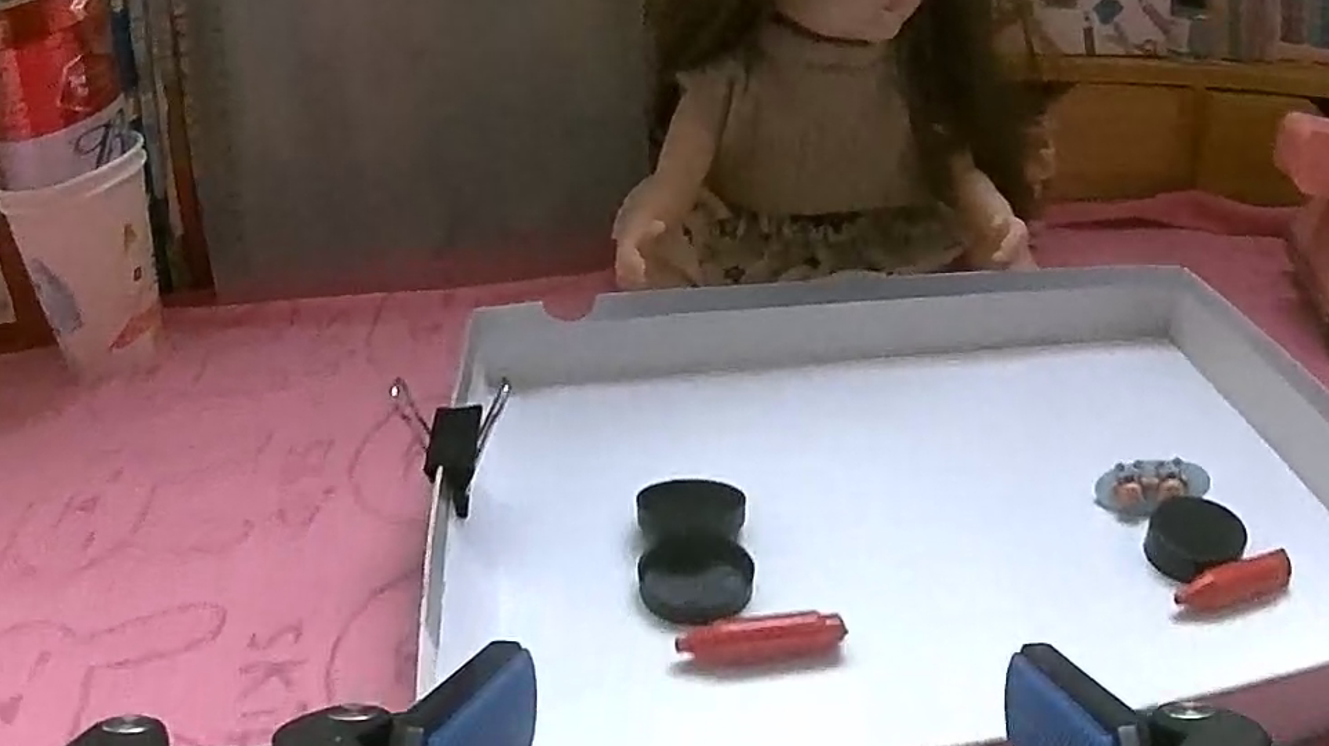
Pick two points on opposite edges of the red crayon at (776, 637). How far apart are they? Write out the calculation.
Physical size ≈ 4.6 cm
Edges: (676, 648), (845, 631)
Size in pixels = √((845 - 676)² + (648 - 631)²) = 170 px
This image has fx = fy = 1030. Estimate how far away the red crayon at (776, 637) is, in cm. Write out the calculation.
Depth = focal length · physical size / size in pixels = 1030 · 4.6 / 170 = 27.9 cm
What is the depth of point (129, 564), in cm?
29.8
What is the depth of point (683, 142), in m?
0.45
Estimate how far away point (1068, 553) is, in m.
0.32
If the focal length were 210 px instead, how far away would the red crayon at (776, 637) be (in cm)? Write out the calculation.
Depth = focal length · physical size / size in pixels = 210 · 4.6 / 170 = 5.7 cm
